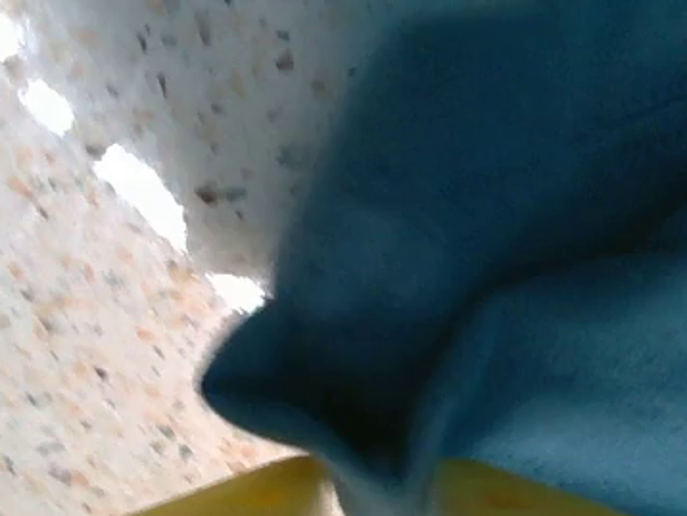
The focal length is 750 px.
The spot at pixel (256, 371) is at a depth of 11 cm.
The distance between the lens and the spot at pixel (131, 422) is 12 cm.
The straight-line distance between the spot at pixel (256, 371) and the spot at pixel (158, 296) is 2 cm.
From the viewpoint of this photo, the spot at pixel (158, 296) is 11 cm away.
